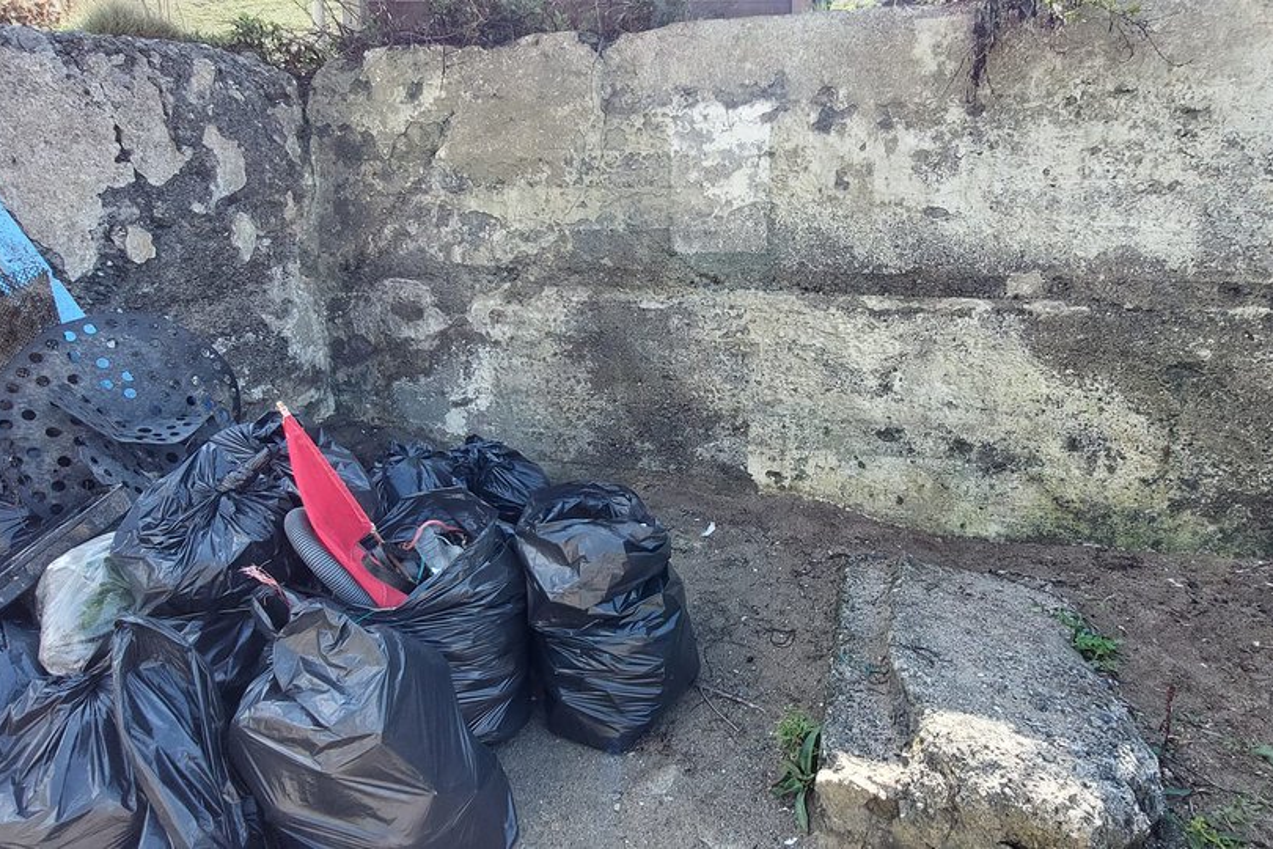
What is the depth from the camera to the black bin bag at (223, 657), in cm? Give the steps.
Opposite edges: (169, 618), (231, 714)
Physical size parallel to the image plane ≈ 27.0 cm
Size in pixels = sqrt((231 - 169)^2 + (714 - 618)^2) = 114 px
Focal length ≈ 810 px
Distance from the camera = focal length * physical size / size in pixels = 810 * 27.0 / 114 = 191.8 cm
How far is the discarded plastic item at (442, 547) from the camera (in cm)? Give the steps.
Opposite edges: (427, 521), (427, 582)
Physical size parallel to the image plane ≈ 16.4 cm
Size in pixels = 582 - 521 = 61 px
Distance from the camera = focal length * physical size / size in pixels = 810 * 16.4 / 61 = 217.8 cm
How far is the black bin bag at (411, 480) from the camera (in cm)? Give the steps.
Opposite edges: (373, 481), (449, 456)
Physical size parallel to the image plane ≈ 25.6 cm
Size in pixels = sqrt((449 - 373)^2 + (481 - 456)^2) = 80 px
Distance from the camera = focal length * physical size / size in pixels = 810 * 25.6 / 80 = 259.2 cm
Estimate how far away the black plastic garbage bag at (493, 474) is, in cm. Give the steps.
Opposite edges: (450, 449), (523, 511)
Physical size parallel to the image plane ≈ 32.5 cm
Size in pixels = sqrt((523 - 450)^2 + (511 - 449)^2) = 96 px
Distance from the camera = focal length * physical size / size in pixels = 810 * 32.5 / 96 = 274.2 cm
